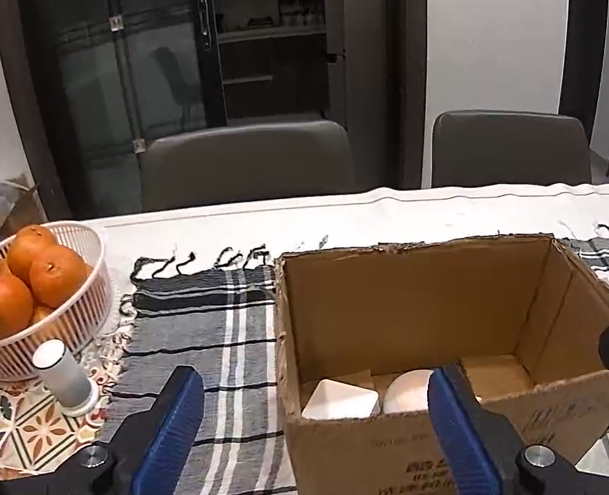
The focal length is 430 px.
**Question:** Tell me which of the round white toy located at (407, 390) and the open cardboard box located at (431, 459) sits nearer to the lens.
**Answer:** the open cardboard box

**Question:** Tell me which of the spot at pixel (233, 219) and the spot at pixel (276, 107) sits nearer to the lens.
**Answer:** the spot at pixel (233, 219)

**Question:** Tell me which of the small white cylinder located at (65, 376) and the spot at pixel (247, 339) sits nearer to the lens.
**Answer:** the small white cylinder located at (65, 376)

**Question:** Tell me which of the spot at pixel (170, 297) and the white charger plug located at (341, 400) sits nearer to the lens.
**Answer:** the white charger plug located at (341, 400)

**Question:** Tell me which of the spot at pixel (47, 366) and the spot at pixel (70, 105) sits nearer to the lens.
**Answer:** the spot at pixel (47, 366)

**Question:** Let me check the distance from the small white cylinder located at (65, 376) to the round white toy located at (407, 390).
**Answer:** 314mm

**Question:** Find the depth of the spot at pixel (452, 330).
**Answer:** 357mm

